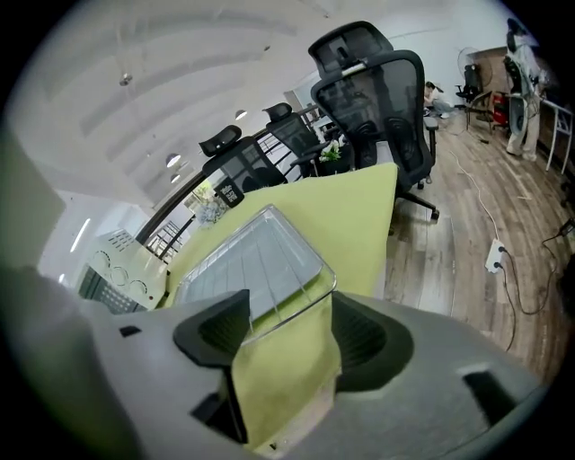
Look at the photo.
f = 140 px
Which has the larger distance to the camera, point (195, 178) or point (266, 200)?
[a] point (266, 200)
[b] point (195, 178)
Answer: [b]
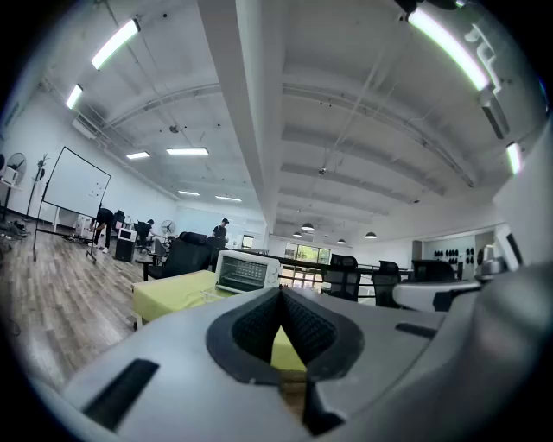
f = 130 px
Which has the larger distance to the camera, point (268, 109) or point (320, 139)?
[a] point (268, 109)
[b] point (320, 139)
Answer: [b]
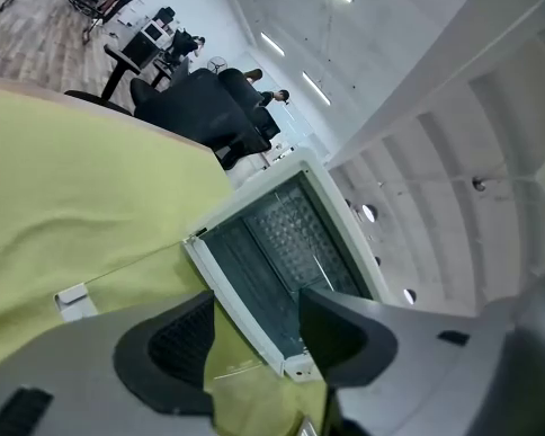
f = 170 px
Which has the larger distance to the camera, point (381, 242) or point (366, 94)?
[a] point (381, 242)
[b] point (366, 94)
Answer: [a]
